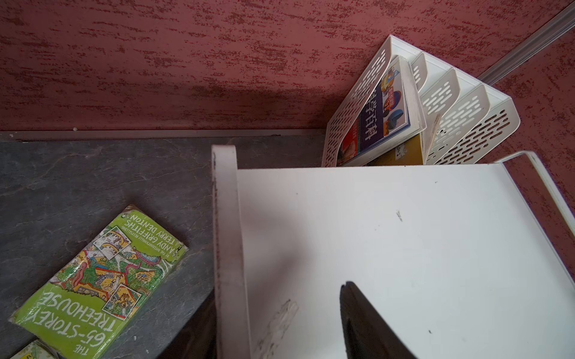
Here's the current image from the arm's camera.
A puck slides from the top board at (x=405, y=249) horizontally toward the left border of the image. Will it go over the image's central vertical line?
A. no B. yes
B. yes
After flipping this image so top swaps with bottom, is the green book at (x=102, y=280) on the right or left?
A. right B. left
B. left
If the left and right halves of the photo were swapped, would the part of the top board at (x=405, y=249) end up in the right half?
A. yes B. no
B. no
